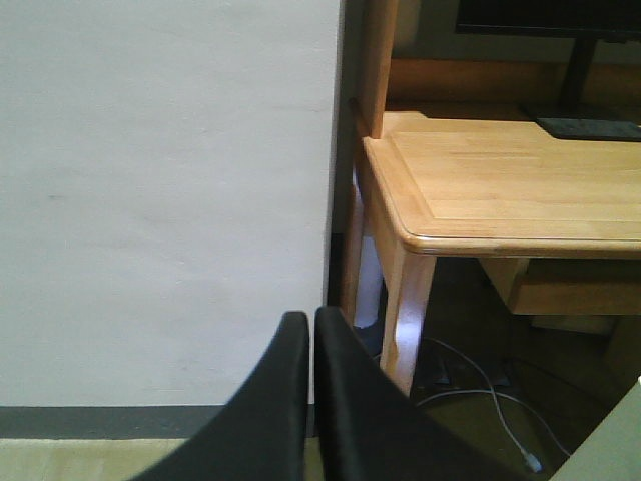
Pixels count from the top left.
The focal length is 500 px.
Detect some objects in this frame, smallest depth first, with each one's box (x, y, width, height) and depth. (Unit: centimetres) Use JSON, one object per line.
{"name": "black computer monitor", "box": [456, 0, 185, 141], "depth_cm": 78.4}
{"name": "white cable", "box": [427, 338, 116, 135], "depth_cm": 113.2}

